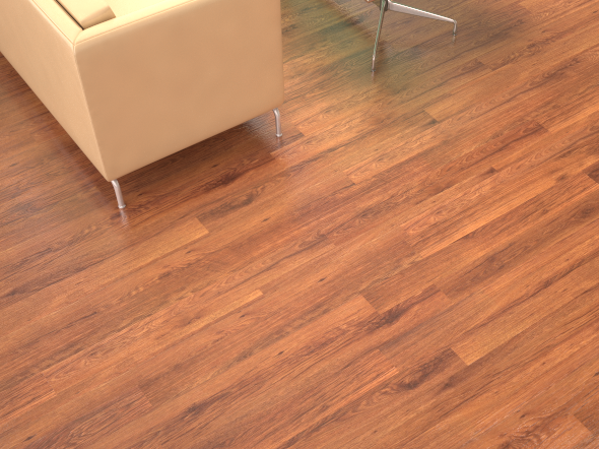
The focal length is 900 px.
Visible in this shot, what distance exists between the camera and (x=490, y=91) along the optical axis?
4.30 m

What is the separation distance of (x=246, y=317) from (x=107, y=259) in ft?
2.08

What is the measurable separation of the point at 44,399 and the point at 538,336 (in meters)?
1.80

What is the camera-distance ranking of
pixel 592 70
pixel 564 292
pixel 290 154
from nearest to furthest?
pixel 564 292 → pixel 290 154 → pixel 592 70

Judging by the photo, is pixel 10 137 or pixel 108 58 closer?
pixel 108 58

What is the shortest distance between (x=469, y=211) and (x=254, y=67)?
1.06m

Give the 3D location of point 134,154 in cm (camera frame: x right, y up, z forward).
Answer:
(-65, 27, 366)

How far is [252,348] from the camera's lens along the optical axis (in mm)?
3280

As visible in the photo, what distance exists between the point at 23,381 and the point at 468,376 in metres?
1.58

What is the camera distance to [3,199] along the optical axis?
3.85 meters

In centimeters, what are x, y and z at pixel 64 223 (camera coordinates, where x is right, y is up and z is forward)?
(-95, 0, 375)

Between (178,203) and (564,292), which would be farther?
(178,203)

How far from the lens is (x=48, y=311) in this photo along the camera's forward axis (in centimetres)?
343

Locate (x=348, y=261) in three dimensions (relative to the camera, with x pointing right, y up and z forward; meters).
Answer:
(0.20, -0.15, 3.57)

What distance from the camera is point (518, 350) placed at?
3.24 meters

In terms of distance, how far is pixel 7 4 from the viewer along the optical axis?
12.2 feet

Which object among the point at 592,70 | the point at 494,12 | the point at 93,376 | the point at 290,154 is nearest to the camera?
the point at 93,376

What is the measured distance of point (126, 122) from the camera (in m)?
3.54

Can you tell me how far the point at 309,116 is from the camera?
13.8 ft

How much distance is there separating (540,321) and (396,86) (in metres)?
1.49

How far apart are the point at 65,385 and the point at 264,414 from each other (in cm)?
72

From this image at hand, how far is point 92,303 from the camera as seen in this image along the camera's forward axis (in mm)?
3451

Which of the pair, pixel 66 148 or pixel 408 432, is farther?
pixel 66 148
